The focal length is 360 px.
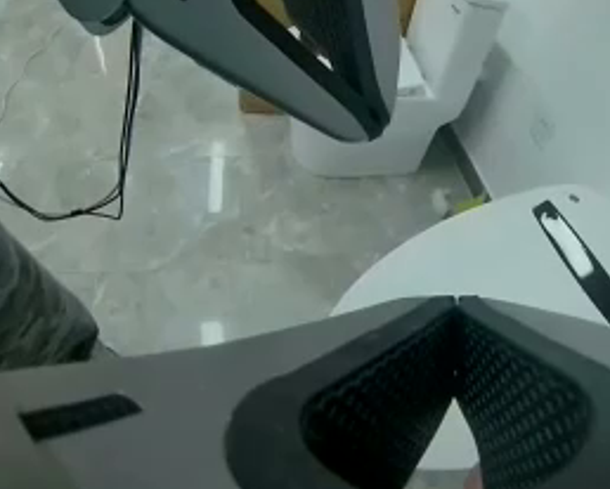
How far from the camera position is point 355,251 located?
1.156 meters

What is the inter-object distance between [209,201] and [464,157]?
93.6 centimetres

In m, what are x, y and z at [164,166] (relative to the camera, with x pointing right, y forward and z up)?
(-0.495, 1.302, 0.243)

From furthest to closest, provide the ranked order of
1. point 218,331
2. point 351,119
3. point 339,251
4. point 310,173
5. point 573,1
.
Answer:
point 310,173, point 339,251, point 218,331, point 573,1, point 351,119

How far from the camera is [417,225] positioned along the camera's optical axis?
1.201 m

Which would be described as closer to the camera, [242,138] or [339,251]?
[339,251]

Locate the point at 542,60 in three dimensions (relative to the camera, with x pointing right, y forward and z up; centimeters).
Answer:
(63.0, 73.9, 48.9)

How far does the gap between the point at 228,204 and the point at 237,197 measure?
0.040 m

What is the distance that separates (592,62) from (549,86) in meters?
0.167

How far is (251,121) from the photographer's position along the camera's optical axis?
1.432 m

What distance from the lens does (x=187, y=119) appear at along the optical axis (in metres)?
1.425

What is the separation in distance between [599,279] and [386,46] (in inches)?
24.08

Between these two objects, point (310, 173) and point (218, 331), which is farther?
point (310, 173)

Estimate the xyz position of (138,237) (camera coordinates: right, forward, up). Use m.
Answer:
(-0.504, 1.168, 0.002)

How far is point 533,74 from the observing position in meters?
0.794

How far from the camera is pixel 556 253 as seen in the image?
0.545 m

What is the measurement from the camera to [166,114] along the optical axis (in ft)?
4.708

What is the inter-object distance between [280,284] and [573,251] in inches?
30.93

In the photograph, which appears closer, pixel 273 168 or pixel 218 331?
pixel 218 331

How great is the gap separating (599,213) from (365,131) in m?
0.684

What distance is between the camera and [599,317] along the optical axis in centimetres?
48.1

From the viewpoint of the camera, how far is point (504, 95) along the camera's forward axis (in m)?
0.947

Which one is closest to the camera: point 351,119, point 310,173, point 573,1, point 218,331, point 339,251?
point 351,119
